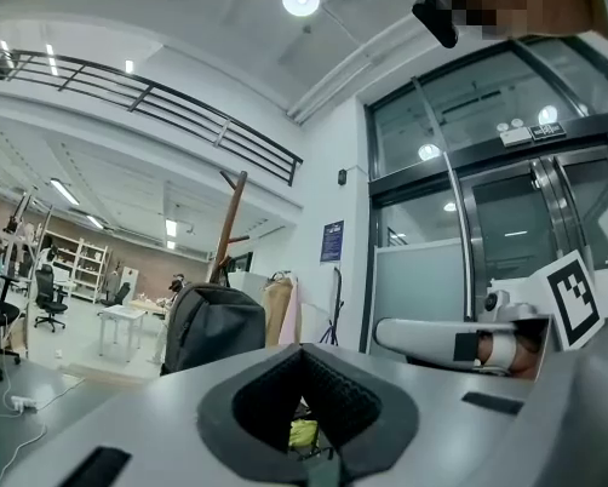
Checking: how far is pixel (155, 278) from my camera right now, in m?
I'd estimate 4.763 metres.
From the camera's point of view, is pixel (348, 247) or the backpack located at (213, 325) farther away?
Pixel (348, 247) is further.
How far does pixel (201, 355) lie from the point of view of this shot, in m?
About 0.367 metres.
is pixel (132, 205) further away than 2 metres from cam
yes
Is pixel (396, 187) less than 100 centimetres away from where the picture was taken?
no
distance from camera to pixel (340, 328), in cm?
Pixel (340, 328) sits about 164.1 centimetres away.
